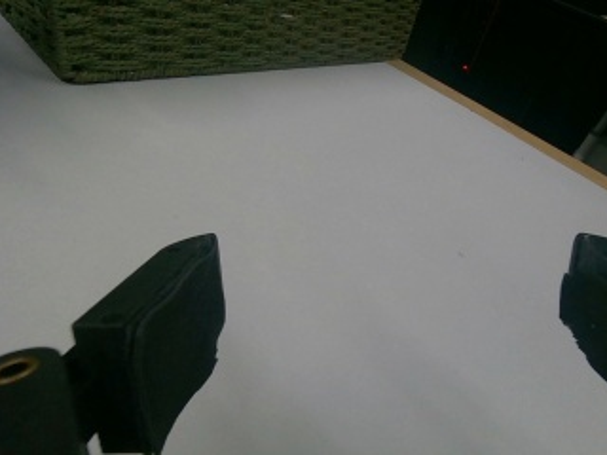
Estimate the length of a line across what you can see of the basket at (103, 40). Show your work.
Actual size: about 36.6 cm
Edge pixels: (27, 41), (404, 41)
Size in pixels = 404 - 27 = 377 px
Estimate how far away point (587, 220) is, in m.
0.34
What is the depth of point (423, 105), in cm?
43.2
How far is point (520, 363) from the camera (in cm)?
20.2
